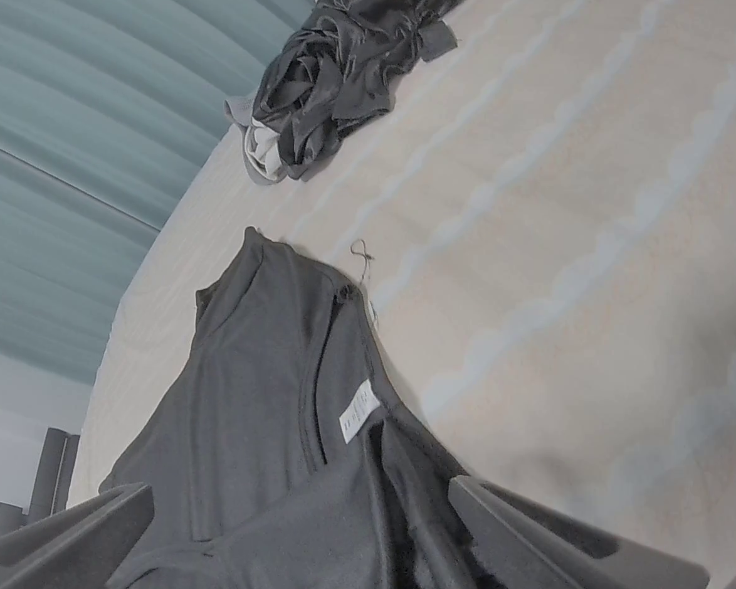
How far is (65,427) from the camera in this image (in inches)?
62.39

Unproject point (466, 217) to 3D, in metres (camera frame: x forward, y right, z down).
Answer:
(0.197, 0.060, -0.046)

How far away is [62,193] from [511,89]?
6.261ft

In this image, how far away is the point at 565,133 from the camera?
0.568 feet

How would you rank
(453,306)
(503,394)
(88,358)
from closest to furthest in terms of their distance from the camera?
(503,394)
(453,306)
(88,358)

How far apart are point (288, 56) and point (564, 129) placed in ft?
1.051

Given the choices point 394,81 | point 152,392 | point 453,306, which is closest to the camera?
point 453,306

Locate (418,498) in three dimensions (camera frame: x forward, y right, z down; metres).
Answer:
(0.122, 0.024, 0.084)

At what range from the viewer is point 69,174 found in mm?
1122

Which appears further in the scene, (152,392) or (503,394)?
(152,392)

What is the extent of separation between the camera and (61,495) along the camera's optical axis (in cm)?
123.1

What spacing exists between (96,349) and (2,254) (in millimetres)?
954

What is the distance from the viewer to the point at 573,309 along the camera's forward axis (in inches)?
5.35

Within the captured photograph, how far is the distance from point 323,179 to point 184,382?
28.6 centimetres

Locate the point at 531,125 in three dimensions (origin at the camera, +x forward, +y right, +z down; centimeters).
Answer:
(19.2, 10.7, -10.6)

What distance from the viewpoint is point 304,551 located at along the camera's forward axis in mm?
136

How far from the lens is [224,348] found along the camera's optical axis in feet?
1.003

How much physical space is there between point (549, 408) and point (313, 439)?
13.3 cm

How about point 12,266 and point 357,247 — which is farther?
point 12,266

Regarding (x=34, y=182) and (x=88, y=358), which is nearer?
(x=34, y=182)

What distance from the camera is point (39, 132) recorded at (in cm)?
93.7

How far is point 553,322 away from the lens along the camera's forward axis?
13.9 centimetres

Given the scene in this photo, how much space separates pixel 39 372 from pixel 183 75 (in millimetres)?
2358
